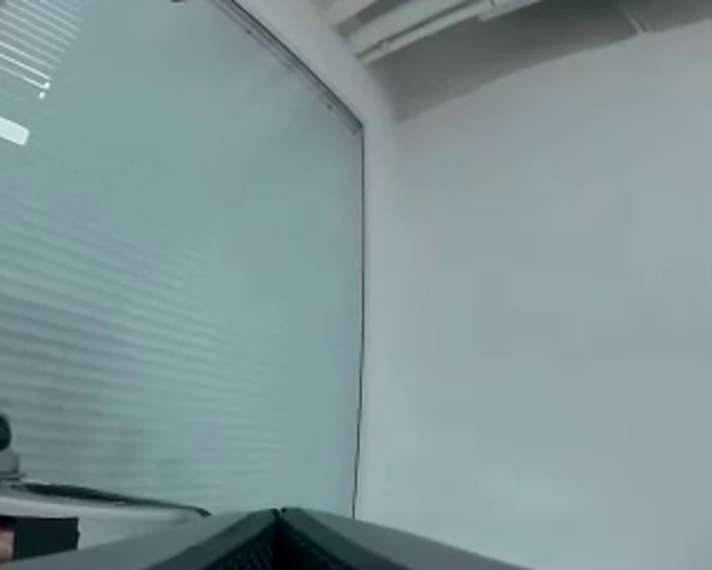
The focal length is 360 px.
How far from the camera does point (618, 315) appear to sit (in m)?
1.02

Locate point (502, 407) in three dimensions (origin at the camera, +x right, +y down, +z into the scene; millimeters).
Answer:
(488, 384, 1105)

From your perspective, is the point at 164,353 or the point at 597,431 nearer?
the point at 164,353

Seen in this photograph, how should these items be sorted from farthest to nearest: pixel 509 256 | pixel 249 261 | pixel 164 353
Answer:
pixel 509 256 > pixel 249 261 > pixel 164 353

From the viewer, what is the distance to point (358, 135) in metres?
1.39

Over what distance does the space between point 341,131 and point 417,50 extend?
108.8 centimetres

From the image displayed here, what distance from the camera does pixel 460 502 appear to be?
1044 mm

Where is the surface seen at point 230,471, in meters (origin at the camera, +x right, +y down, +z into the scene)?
(-0.252, 0.384, 0.638)

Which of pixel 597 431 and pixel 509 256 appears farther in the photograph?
pixel 509 256

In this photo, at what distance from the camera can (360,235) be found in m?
1.24

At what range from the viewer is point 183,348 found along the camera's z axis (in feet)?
2.04

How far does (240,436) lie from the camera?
679mm

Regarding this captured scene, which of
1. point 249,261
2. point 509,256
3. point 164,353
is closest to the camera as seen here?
point 164,353

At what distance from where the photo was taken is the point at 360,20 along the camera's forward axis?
1.53 meters

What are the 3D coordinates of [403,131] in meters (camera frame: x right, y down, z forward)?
(0.245, -0.762, 1.771)

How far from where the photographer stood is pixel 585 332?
1061 millimetres

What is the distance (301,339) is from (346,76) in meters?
1.15

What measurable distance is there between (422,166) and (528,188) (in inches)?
19.20

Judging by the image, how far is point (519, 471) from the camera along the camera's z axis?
998 millimetres

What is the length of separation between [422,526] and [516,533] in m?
0.32

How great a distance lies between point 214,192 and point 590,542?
1.38 meters

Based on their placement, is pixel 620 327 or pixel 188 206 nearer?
pixel 188 206

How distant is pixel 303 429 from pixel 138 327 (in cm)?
48.3
